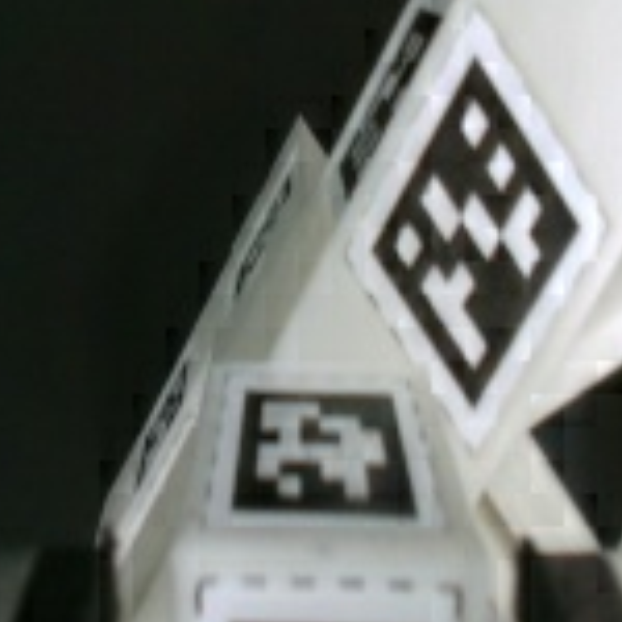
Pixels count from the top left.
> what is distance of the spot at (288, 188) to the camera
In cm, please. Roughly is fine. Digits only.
16
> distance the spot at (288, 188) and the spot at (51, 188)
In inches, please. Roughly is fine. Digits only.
3
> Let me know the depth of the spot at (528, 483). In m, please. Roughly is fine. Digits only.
0.11
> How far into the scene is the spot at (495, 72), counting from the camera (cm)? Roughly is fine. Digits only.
9
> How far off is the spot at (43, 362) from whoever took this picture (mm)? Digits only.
196
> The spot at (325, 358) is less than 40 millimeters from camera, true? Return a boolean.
False
